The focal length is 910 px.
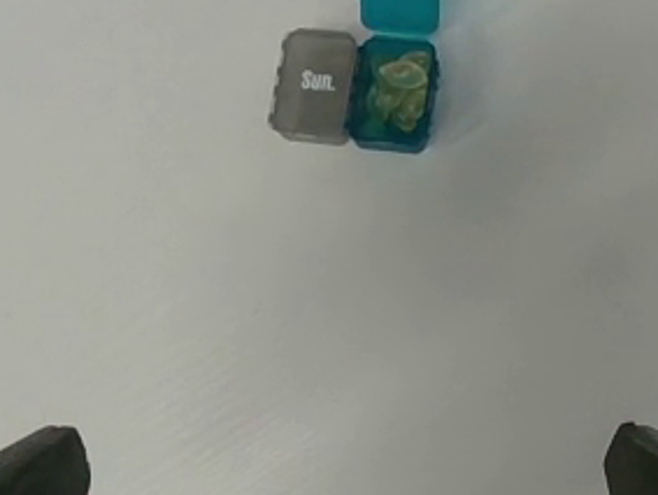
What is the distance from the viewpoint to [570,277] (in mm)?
325

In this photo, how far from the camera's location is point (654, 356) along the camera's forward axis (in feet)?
1.028

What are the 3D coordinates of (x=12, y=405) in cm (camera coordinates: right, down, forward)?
(-12.7, 6.4, 36.3)

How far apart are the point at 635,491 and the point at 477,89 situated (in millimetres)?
233

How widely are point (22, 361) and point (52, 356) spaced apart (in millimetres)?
13

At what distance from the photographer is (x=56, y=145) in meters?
0.380

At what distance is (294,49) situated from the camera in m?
0.342

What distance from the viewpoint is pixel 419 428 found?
1.068 ft

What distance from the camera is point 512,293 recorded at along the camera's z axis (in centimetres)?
32.8

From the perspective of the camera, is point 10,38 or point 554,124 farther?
point 10,38

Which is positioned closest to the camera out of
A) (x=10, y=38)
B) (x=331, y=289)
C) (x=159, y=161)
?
(x=331, y=289)

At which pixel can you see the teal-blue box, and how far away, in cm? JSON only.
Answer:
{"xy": [396, 94], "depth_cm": 33.3}

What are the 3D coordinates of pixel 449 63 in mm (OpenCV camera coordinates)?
(46, -69, 351)

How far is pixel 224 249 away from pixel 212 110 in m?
0.057

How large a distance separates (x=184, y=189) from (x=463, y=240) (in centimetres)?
11.2

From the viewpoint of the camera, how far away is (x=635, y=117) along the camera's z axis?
1.088 feet

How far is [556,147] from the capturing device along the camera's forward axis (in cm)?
33.6

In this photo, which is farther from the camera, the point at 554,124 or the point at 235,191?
the point at 235,191
